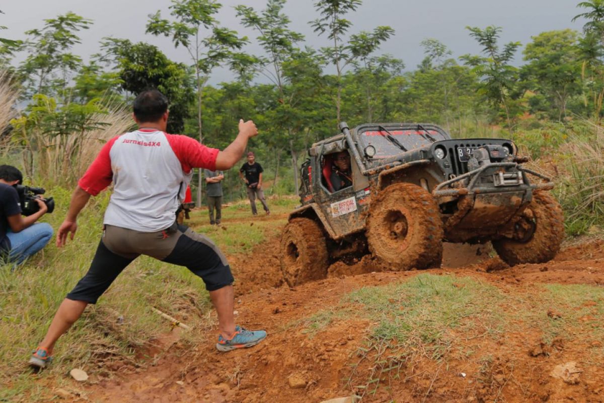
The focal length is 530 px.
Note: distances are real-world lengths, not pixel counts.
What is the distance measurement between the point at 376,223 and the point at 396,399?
10.4 feet

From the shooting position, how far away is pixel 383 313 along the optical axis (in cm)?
364

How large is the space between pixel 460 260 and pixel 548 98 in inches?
1006

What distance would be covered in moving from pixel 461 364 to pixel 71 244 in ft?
13.5

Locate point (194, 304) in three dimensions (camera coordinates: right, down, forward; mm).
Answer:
(-1133, 1080, 5523)

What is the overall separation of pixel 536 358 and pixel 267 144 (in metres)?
20.8

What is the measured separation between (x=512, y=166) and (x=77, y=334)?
4.39 metres

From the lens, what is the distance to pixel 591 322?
3148 millimetres

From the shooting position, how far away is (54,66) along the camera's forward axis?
1587 cm

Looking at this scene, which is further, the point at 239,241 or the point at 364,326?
the point at 239,241

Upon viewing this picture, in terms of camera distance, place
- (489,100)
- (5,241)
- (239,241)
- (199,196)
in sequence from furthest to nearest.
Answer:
1. (199,196)
2. (489,100)
3. (239,241)
4. (5,241)

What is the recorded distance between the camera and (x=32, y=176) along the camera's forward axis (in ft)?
23.8

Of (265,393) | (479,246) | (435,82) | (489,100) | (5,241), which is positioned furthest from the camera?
(435,82)

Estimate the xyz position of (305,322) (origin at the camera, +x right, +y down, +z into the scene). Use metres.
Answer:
(0.02, 0.89, 3.86)

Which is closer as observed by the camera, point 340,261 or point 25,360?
point 25,360

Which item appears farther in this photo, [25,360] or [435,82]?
[435,82]

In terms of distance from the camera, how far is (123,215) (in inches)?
128

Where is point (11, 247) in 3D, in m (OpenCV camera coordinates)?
(-2.46, 0.39, 4.45)

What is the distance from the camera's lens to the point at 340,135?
696cm

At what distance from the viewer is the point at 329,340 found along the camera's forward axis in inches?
134

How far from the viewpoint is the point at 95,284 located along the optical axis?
3.35 metres

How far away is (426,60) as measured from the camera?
39844mm

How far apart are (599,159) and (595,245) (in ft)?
5.19
